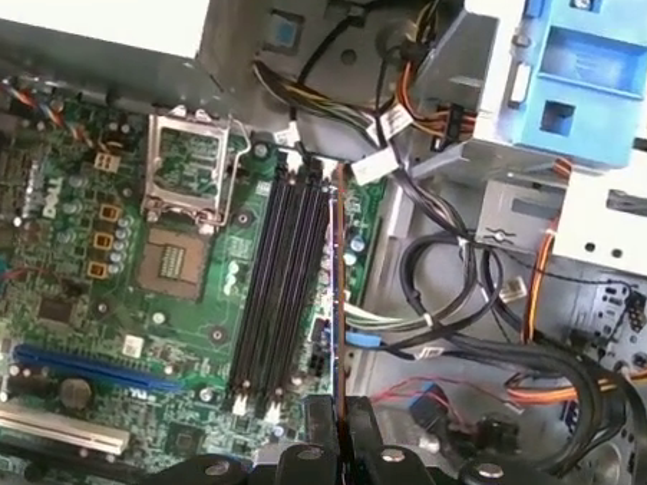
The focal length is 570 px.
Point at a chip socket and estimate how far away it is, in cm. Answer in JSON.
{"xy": [175, 257], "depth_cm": 35.7}
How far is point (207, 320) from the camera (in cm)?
35.9
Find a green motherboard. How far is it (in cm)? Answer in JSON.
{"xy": [105, 281], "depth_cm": 36.0}
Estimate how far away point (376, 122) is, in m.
0.314
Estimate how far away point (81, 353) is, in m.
0.363
